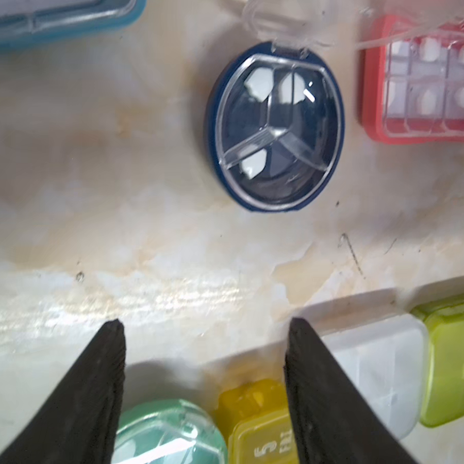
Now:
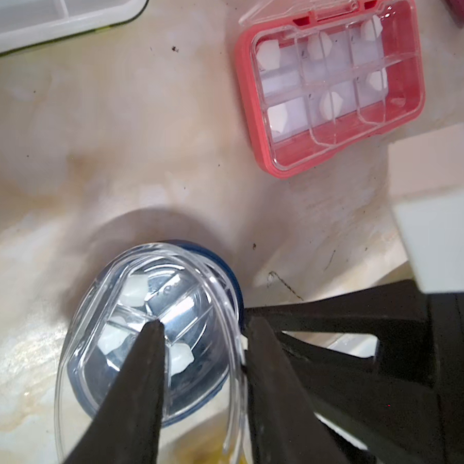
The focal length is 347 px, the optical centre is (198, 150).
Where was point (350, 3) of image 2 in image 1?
[462, 23]
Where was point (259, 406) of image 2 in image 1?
on the gripper
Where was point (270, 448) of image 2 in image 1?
on the gripper
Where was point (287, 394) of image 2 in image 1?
on the gripper
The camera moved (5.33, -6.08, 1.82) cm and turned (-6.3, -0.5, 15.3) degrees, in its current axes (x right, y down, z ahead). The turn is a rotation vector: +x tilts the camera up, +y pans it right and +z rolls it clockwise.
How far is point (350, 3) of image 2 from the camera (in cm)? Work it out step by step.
Same point in image 1: (462, 23)
Lens distortion: small, but non-square pixels can throw off triangulation
Depth by eye ≈ 17.7 cm
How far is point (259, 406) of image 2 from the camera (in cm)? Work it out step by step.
Same point in image 1: it moves with the camera, so can't triangulate
Depth by eye ≈ 7.4 cm
